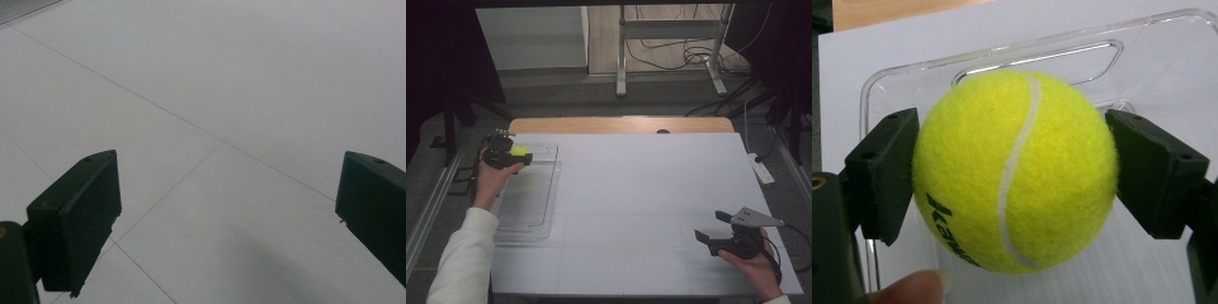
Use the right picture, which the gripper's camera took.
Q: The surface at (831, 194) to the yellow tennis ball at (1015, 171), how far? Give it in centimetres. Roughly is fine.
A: around 5 centimetres
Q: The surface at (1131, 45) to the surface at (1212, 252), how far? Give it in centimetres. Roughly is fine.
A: around 11 centimetres
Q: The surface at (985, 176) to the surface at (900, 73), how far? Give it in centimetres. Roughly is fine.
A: around 7 centimetres
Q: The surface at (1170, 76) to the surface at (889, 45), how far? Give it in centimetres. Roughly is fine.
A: around 21 centimetres
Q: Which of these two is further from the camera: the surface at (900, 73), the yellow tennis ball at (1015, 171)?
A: the surface at (900, 73)
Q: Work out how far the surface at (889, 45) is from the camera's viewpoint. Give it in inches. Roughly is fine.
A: around 8 inches
